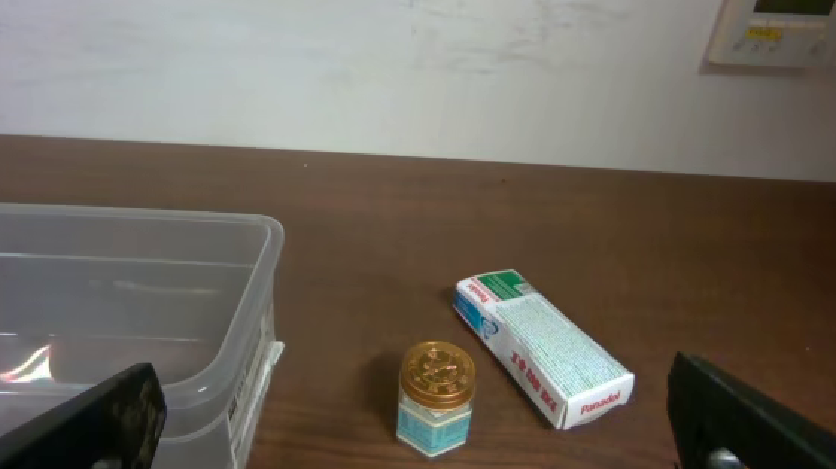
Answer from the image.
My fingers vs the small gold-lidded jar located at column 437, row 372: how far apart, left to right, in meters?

0.021 m to the right, roughly.

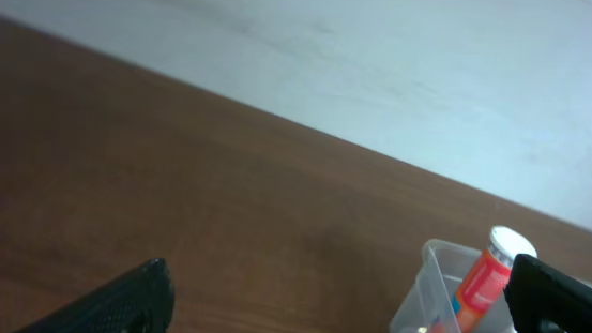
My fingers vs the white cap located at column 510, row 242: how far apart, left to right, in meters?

0.123 m to the right, roughly.

